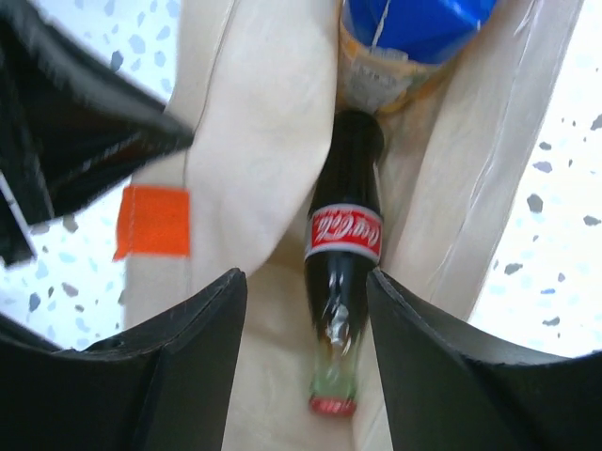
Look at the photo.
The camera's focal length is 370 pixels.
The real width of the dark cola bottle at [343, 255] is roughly 5.2 cm.
